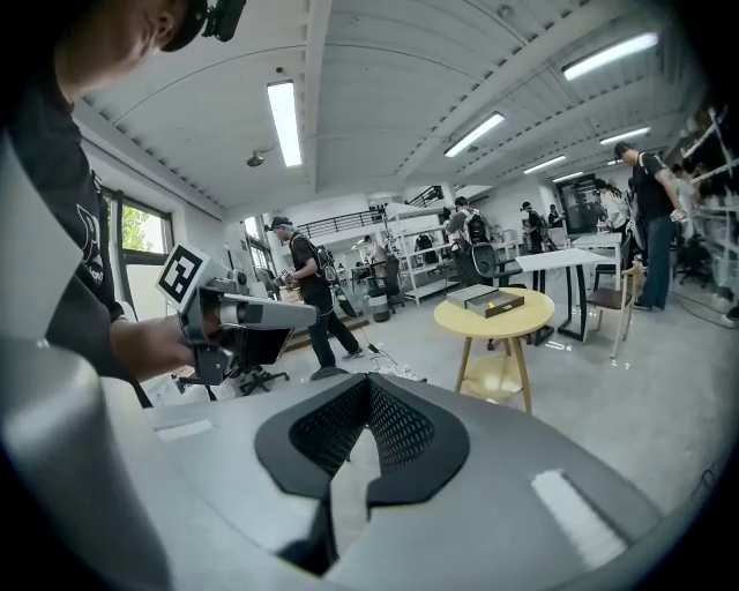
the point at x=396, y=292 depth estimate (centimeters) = 343.1
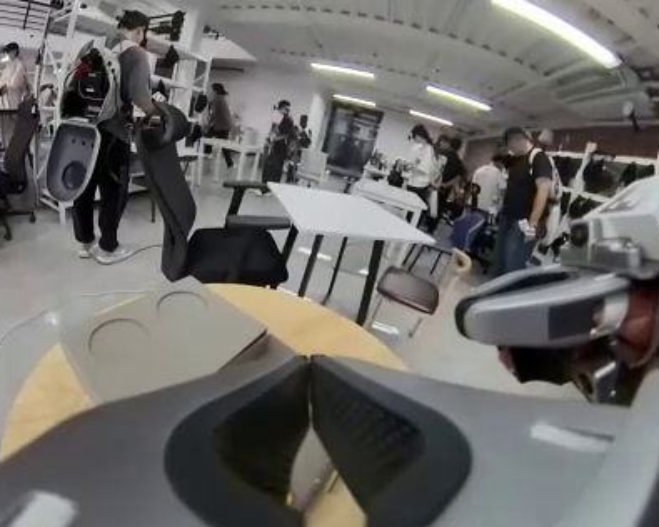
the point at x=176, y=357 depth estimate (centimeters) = 27.9
